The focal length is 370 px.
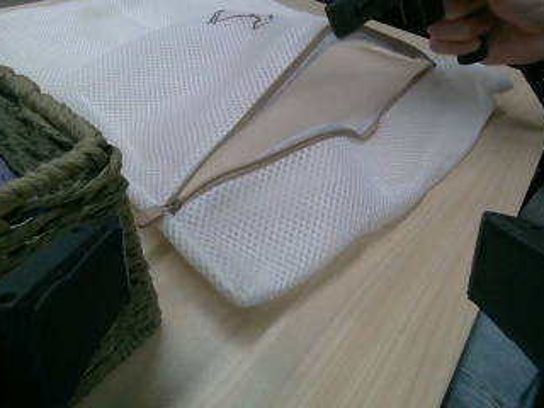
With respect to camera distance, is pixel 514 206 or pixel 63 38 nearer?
pixel 514 206

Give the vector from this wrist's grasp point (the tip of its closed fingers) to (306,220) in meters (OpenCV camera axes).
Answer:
(0.016, 0.003, 0.125)

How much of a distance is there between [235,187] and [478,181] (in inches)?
8.03

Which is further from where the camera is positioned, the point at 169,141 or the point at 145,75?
the point at 145,75

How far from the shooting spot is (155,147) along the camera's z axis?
0.271 metres

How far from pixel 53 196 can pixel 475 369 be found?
0.222 meters

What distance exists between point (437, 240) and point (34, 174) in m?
0.242

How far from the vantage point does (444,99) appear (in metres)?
0.377

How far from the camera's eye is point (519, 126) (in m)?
0.374

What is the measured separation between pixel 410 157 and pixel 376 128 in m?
0.042

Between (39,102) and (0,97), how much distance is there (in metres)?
0.029

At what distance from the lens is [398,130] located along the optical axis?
1.097 feet

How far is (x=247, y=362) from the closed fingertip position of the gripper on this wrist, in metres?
0.103

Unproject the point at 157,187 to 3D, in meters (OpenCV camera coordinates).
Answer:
(-0.076, -0.011, 0.243)

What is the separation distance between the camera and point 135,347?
0.178 m

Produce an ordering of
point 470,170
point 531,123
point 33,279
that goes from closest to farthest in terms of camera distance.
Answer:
point 33,279
point 470,170
point 531,123

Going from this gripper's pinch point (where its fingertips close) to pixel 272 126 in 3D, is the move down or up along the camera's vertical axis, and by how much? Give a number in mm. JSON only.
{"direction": "up", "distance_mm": 70}

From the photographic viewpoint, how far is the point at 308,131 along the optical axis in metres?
0.298

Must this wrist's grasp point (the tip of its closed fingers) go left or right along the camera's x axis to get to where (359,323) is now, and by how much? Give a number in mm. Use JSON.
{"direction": "right", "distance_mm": 42}

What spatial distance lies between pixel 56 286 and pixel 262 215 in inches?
6.92

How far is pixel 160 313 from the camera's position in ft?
0.608

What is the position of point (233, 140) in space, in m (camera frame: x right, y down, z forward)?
(-0.029, -0.048, 0.280)

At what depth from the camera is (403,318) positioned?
212mm

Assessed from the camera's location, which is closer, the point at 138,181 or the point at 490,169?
the point at 138,181

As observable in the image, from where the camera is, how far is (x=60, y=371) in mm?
65

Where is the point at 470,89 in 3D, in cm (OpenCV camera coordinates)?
(21.1, -12.2, 39.7)

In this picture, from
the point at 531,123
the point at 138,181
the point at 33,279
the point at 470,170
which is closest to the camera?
the point at 33,279
